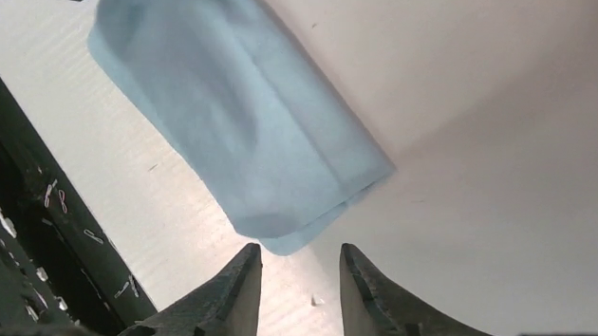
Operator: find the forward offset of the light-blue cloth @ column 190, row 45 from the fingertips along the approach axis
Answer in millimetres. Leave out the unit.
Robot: 83
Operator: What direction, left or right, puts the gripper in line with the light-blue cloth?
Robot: left
